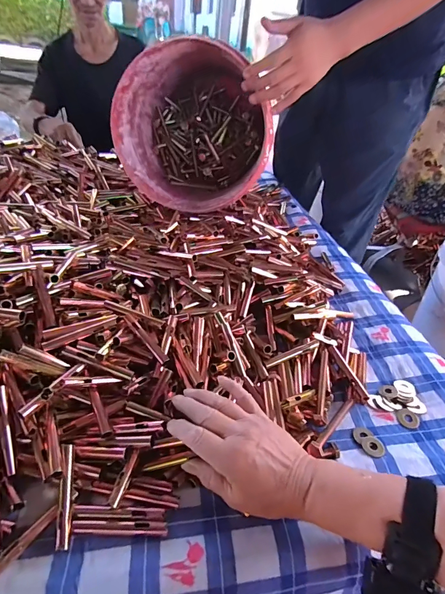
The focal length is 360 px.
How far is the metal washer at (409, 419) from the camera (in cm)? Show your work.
Opposite edges: (395, 411), (419, 426)
Actual size ≈ 3.5 cm
Apparent size = √((419 - 395)² + (426 - 411)²) = 28 px
Distance = focal length · actual size / apparent size = 360 · 3.5 / 28 = 45.0 cm
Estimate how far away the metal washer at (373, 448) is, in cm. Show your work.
Opposite edges: (361, 446), (384, 446)
Actual size ≈ 2.6 cm
Apparent size = 384 - 361 = 23 px
Distance = focal length · actual size / apparent size = 360 · 2.6 / 23 = 40.7 cm
